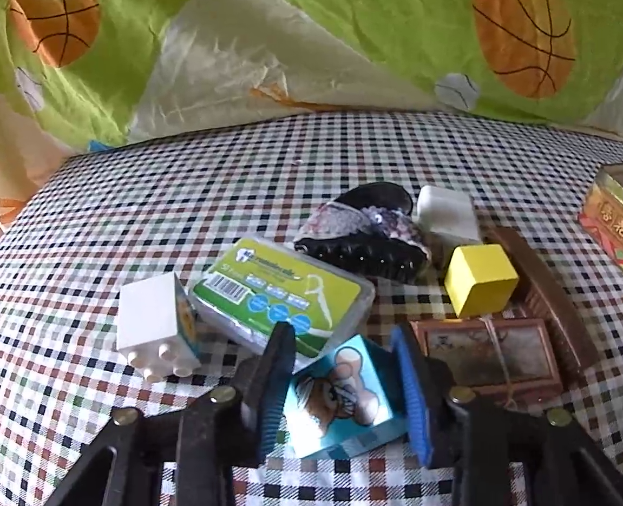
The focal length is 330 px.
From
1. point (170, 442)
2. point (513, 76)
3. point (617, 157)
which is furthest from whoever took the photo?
point (617, 157)

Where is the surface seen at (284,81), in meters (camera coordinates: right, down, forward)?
(-0.032, -0.179, 0.316)

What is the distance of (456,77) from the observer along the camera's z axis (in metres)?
0.297

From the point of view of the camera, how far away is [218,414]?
7.2 cm

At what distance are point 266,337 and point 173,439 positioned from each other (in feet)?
0.220

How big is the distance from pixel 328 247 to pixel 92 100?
314mm

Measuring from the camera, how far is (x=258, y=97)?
12.92 inches

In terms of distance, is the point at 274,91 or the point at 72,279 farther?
the point at 274,91

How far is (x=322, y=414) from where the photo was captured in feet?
0.342

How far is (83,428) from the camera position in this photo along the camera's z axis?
122mm

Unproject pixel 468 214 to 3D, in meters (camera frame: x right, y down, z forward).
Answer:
(0.098, -0.024, 0.190)

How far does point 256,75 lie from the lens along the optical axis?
1.008 ft

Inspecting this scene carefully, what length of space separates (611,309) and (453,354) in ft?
0.441

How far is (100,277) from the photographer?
0.648ft

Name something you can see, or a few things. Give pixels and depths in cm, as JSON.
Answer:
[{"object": "checked tablecloth", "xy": [353, 149], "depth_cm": 30.0}, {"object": "blue cartoon block", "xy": [341, 398], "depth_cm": 10.3}]

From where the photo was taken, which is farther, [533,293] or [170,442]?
[533,293]

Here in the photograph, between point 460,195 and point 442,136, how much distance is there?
144 millimetres

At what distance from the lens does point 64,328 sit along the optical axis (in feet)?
0.546
